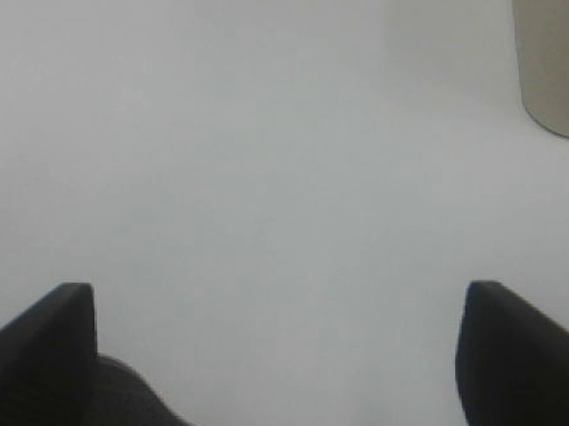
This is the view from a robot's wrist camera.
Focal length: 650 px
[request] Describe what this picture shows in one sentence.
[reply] A mostly empty, pale white surface is seen from above, with dark gripper parts at the bottom corners and part of a beige object at the upper right edge.
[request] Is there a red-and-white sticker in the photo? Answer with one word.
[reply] No
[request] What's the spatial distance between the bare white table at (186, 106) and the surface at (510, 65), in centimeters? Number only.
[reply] 21.6
